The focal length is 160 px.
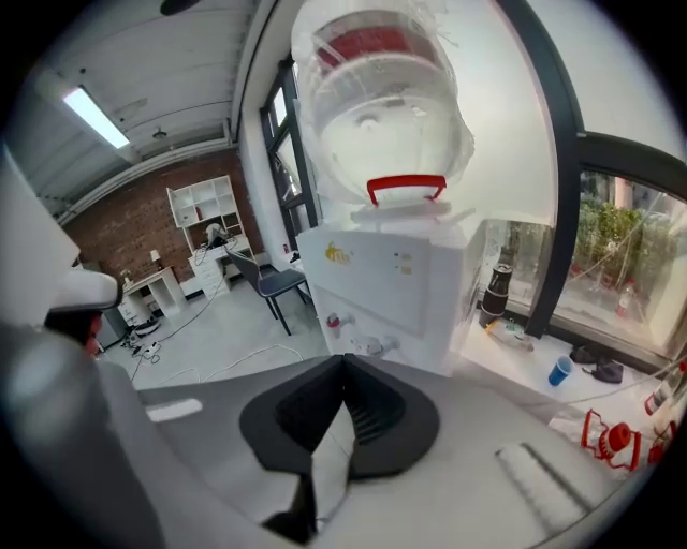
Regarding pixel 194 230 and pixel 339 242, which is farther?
pixel 194 230

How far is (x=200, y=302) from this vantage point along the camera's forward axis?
215.0 centimetres

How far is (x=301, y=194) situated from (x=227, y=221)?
5.930ft

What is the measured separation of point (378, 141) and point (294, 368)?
238mm

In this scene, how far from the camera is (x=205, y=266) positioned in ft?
6.832

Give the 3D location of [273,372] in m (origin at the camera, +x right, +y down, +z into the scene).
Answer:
(-0.037, 0.053, 0.074)

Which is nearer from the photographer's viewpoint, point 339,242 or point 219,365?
point 339,242

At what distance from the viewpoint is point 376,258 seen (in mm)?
162

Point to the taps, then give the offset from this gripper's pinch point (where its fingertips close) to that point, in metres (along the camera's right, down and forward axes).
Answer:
(378, 346), offset (0.057, 0.051, 0.110)

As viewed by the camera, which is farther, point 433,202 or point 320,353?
point 320,353

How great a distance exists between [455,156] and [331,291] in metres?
0.279

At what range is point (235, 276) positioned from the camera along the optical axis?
283.0 centimetres

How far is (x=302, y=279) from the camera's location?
123.7cm

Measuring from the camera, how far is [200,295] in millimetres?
2442

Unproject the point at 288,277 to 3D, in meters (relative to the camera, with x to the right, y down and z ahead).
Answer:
(-0.460, 0.026, 1.311)

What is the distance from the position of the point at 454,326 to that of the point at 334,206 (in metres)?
1.362

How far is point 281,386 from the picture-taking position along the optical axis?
0.063 meters

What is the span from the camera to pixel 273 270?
285.4 cm
